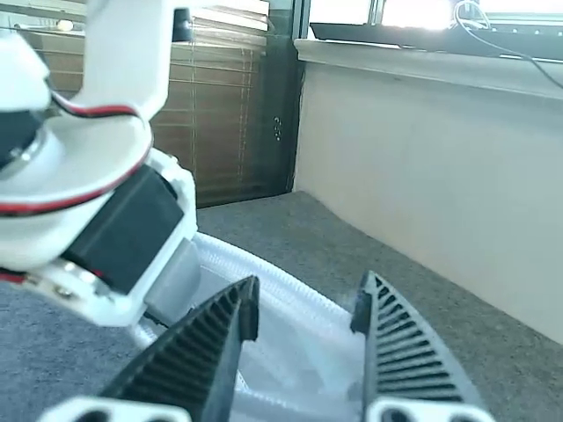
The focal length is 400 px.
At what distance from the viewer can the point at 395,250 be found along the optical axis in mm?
545

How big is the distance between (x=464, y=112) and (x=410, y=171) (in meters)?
0.10

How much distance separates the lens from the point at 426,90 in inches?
19.06

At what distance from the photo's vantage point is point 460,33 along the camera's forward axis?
16.60 inches

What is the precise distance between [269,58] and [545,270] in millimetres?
508

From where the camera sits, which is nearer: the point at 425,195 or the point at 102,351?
the point at 102,351

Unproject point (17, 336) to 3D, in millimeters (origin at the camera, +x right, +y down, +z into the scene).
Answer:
(-263, 120, 381)

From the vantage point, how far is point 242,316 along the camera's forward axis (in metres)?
0.11

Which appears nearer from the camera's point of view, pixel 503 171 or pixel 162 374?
pixel 162 374

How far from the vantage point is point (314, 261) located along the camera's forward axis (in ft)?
1.63

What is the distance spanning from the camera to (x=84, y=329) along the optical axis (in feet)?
1.32

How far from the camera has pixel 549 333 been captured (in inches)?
15.76

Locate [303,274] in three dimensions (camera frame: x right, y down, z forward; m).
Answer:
(0.016, 0.075, 0.467)

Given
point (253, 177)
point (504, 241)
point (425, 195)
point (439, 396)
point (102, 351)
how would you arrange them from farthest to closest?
point (253, 177)
point (425, 195)
point (504, 241)
point (102, 351)
point (439, 396)

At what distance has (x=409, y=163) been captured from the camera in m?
0.52

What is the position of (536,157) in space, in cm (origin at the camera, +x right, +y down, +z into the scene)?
(24.7, -5.4, 40.1)

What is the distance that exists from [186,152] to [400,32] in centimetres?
38.5

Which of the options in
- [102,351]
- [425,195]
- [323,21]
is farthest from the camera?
[323,21]

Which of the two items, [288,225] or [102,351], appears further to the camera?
[288,225]

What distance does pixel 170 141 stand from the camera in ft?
2.16

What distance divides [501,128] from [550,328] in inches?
8.28

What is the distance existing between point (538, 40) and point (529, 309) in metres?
0.27

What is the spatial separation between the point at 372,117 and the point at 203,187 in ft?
1.08
